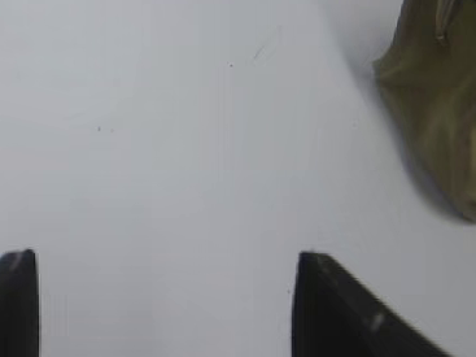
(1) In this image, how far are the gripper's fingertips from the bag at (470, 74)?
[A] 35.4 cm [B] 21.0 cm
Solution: A
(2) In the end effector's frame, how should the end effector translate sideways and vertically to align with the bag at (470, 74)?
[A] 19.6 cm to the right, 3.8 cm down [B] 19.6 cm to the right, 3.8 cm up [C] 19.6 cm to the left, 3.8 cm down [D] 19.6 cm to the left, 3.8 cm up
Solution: A
